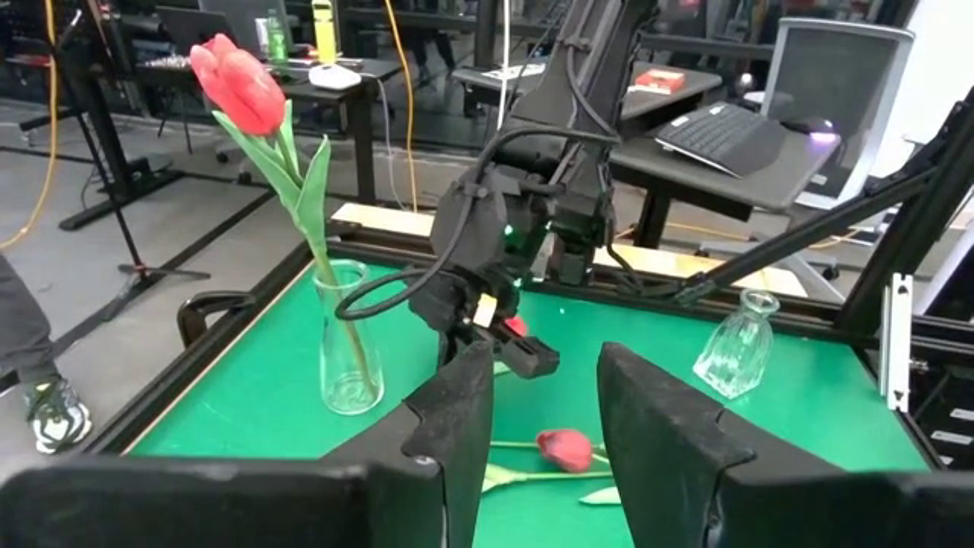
Input: In the camera on the hand, the red tulip seen at 241,89 is how much up or down from the gripper center line?
Output: 6.1 cm up
Input: Give the lateral move that would center the gripper on the smooth stem seen at 323,261.
Output: 14.1 cm left
Input: What two moves in the plane normal to the approach direction would put the TCP in line with the leaf seen at 603,497?
Output: 8.3 cm right / 25.7 cm down
Input: Checking alignment with the red tulip seen at 241,89: does the arm go left or right?
Output: Left
Input: Still short of the smooth stem seen at 323,261 after the jaws advance 40 cm straight ahead?
Output: No
